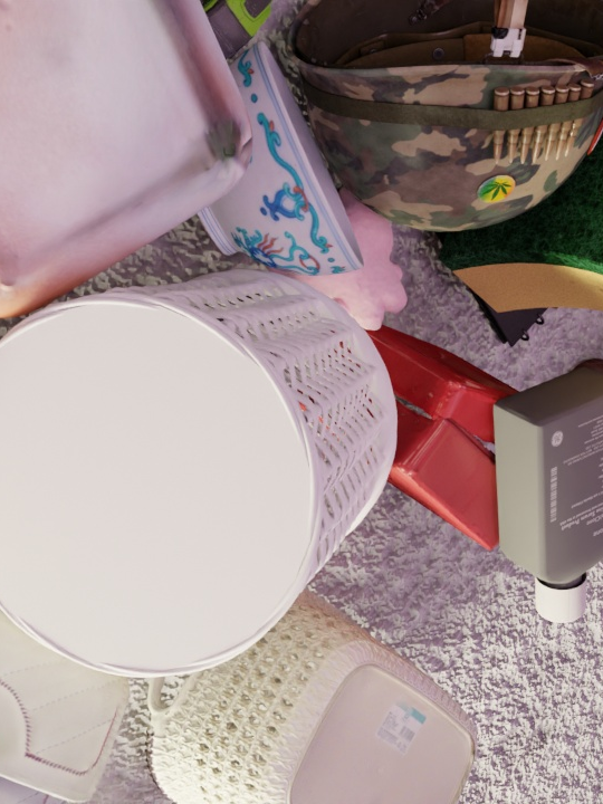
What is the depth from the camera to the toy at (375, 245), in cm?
70.7
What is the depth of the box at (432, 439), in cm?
73.2
